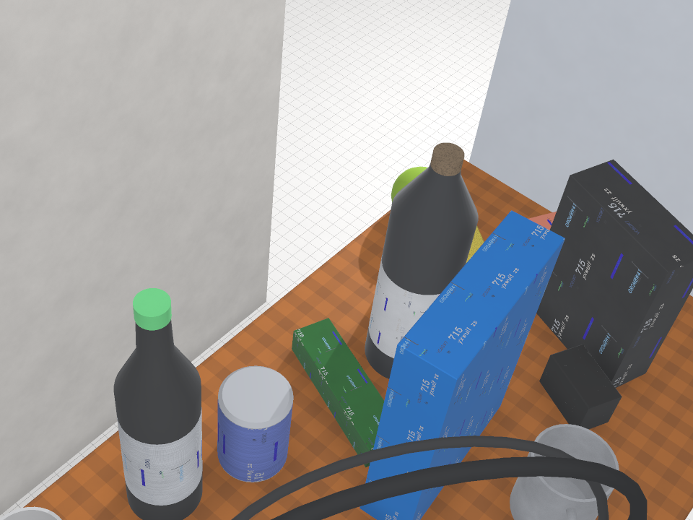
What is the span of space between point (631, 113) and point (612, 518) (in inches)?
20.35

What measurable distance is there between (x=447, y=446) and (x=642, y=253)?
37.0 cm

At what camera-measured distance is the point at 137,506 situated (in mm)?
961

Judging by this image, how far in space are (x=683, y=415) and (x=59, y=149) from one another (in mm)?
836

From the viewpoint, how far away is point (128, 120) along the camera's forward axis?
133.9 centimetres

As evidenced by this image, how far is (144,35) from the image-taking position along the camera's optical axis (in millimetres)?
1271

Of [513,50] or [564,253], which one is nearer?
[564,253]

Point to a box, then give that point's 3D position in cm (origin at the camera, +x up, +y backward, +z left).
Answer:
(462, 357), at (-8.0, -80.1, -9.5)

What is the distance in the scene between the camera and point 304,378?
1.11m

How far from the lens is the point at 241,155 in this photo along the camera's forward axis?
1619mm

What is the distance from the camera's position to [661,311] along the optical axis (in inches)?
41.39

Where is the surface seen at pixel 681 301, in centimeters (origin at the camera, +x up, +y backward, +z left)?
(-4.5, -106.2, -36.4)

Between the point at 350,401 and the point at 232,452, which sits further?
the point at 350,401

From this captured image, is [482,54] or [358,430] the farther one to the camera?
[482,54]

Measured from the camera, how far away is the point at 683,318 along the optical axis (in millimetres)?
1233

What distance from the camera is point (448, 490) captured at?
1.03m

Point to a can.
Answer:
[254,423]

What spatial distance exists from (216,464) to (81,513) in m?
0.14

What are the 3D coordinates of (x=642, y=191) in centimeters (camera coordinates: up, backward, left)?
(7.4, -106.3, -32.1)
